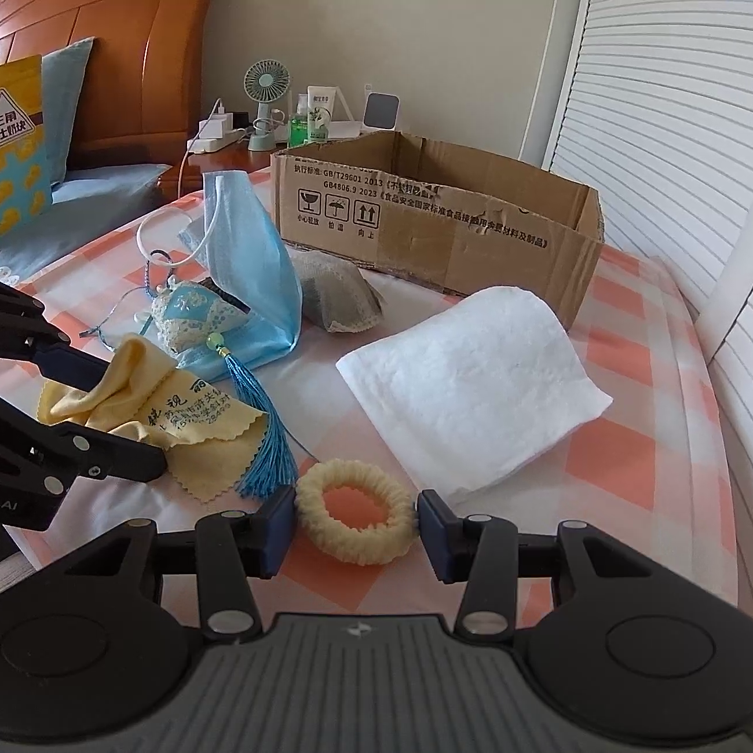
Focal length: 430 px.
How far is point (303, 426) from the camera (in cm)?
20.5
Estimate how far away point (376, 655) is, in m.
0.05
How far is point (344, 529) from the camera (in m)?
0.13
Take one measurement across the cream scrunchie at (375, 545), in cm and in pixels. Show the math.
Real size ≈ 3.5 cm
Opposite edges: (356, 461), (356, 563)
Size in pixels = 563 - 461 = 102 px
